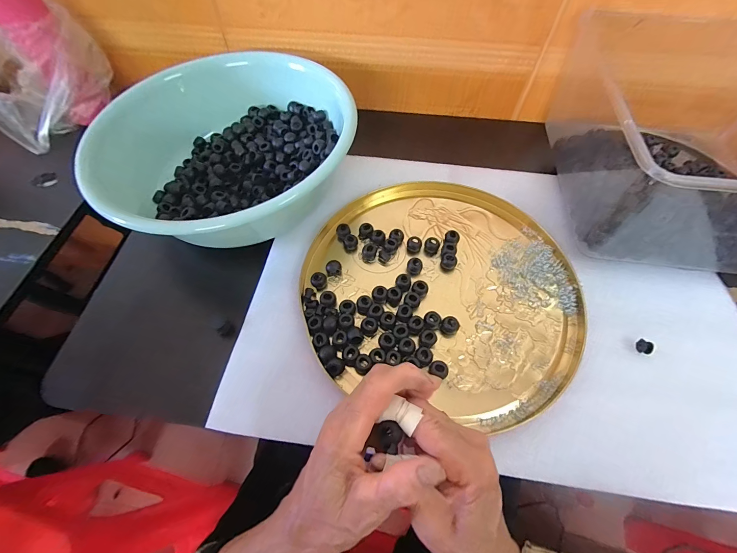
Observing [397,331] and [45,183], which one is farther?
[45,183]

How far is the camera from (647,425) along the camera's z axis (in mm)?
296

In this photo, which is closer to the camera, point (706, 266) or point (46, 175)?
point (706, 266)

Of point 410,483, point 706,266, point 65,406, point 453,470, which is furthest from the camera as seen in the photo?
point 706,266

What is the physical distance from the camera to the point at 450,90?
508 mm

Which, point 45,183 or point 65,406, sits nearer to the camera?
point 65,406

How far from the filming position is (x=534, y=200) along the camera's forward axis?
1.442ft

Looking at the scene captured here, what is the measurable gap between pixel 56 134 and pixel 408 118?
50.8cm

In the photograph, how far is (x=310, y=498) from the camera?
0.665 feet

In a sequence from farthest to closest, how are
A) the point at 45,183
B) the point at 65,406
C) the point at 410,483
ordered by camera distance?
the point at 45,183 → the point at 65,406 → the point at 410,483

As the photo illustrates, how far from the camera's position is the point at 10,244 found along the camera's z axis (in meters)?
0.424

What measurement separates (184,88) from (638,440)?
618 millimetres

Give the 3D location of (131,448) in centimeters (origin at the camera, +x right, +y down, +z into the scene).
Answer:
(-63.5, 46.1, 86.8)

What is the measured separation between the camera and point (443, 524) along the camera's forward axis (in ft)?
0.650

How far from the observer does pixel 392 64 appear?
1.635 feet

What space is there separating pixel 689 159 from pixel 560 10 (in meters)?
0.281

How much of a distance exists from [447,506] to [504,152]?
513 millimetres

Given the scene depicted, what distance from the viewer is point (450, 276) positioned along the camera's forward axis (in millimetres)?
366

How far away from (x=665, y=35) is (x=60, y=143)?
812 millimetres

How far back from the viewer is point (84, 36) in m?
0.431

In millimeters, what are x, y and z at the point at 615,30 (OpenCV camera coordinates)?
(314, -312, 411)

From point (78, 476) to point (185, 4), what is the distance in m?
0.901

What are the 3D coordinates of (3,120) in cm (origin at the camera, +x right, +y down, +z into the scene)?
(-47.3, -20.3, 42.1)
